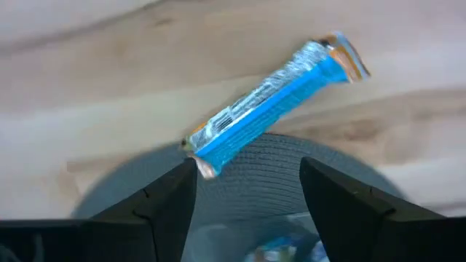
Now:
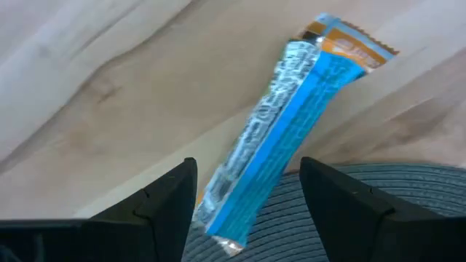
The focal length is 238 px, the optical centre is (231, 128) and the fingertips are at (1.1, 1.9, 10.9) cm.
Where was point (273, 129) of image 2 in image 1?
[278, 93]
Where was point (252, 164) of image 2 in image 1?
[253, 112]
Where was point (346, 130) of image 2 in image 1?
[319, 117]
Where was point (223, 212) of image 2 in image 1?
[217, 141]
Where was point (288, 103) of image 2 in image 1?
[296, 79]
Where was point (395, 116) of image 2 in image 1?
[352, 120]
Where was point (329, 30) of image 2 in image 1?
[339, 44]
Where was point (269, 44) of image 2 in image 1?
[296, 37]
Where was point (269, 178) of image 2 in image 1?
[260, 126]
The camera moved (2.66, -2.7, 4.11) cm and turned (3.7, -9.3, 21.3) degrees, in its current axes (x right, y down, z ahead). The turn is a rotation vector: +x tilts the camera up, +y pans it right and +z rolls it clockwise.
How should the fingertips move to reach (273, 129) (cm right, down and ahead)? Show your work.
In image 1: (278, 93)
Lens distortion: small
Corrected for the turn = (278, 93) rotated by (-3.7, 9.3, -21.3) degrees = (304, 85)
Disparity in y = 85 - 129 = -44 px
Pixels from centre = 85 - 128 = -43 px
Depth = (focal length * move down - pixels from centre * move ahead) / disparity = (238 * (-2.7) - (-43) * 4.11) / (-44) = (-642.6 - (-176.73)) / (-44) = -465.87 / (-44) = 10.6 cm
Right of the camera = (x - centre x) * depth / focal length = (273 - 231) * 10.6 / 238 = 1.9 cm
Down from the camera = (y - centre y) * depth / focal length = (129 - 128) * 10.6 / 238 = 0.0 cm
From the fingertips = (right, down, depth) - fingertips = (1.9, 0.0, 10.6) - (1.1, 1.9, 10.9) = (0.8, -1.9, -0.3) cm
If I closed now, would that point be between the fingertips? no
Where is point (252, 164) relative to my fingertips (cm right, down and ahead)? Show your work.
In image 1: (253, 112)
Lens distortion: small
Corrected for the turn = (253, 112) rotated by (-3.7, 9.3, -21.3) degrees = (287, 113)
Disparity in y = 113 - 164 = -51 px
Pixels from centre = 113 - 128 = -15 px
Depth = (focal length * move down - pixels from centre * move ahead) / disparity = (238 * (-2.7) - (-15) * 4.11) / (-51) = (-642.6 - (-61.65)) / (-51) = -580.95 / (-51) = 11.4 cm
Right of the camera = (x - centre x) * depth / focal length = (252 - 231) * 11.4 / 238 = 1.0 cm
Down from the camera = (y - centre y) * depth / focal length = (164 - 128) * 11.4 / 238 = 1.7 cm
From the fingertips = (right, down, depth) - fingertips = (1.0, 1.7, 11.4) - (1.1, 1.9, 10.9) = (-0.1, -0.2, 0.5) cm
If I closed now, would that point be between the fingertips? yes
